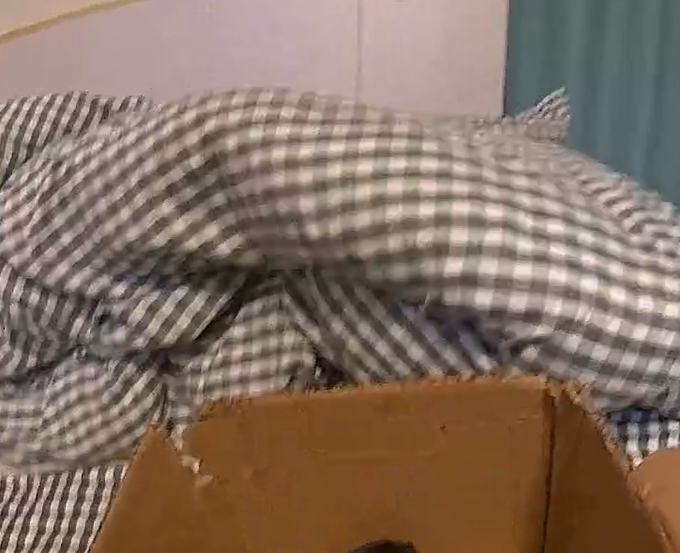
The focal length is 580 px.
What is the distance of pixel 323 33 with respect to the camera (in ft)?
4.107

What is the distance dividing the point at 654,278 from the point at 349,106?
24.5 centimetres

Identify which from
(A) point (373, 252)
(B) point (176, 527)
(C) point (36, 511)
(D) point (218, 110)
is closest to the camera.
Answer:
(B) point (176, 527)

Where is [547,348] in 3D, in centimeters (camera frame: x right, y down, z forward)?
(12.0, 4.0, 32.1)

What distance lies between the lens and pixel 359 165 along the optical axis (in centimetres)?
37.5

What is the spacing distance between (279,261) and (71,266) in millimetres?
205

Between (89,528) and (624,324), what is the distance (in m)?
0.464

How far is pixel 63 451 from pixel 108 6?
3.627 ft

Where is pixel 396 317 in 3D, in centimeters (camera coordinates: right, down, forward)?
(3.9, 2.9, 39.9)

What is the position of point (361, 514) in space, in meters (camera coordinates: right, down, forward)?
(0.010, 0.147, 0.341)

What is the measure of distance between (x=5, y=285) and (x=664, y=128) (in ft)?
5.004

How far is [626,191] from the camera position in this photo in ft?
1.376

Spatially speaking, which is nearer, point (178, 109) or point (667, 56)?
point (178, 109)

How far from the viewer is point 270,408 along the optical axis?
327 mm

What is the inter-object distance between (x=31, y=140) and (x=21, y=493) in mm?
374

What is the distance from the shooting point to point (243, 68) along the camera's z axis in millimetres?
1275

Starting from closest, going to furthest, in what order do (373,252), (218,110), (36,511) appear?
1. (373,252)
2. (218,110)
3. (36,511)

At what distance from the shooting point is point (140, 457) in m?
0.298

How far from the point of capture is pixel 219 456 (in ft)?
1.107

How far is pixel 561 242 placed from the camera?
33.3cm

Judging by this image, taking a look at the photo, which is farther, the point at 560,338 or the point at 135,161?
the point at 135,161

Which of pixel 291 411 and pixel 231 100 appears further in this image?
pixel 231 100

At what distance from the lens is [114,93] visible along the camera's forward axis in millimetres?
1278
